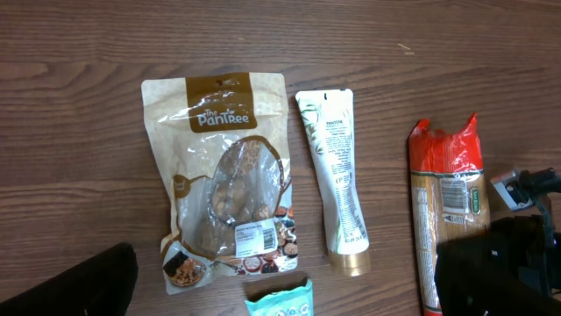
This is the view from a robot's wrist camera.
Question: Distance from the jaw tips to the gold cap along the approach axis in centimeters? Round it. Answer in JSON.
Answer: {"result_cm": 16}

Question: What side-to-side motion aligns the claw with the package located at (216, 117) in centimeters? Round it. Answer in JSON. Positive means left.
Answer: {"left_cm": 7}

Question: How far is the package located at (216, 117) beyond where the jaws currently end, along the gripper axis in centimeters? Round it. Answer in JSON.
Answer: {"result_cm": 21}

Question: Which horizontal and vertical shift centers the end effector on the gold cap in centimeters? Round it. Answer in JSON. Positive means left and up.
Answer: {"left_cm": -7, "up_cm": -17}

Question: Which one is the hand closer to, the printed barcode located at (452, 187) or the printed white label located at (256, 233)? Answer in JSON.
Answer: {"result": "printed white label"}

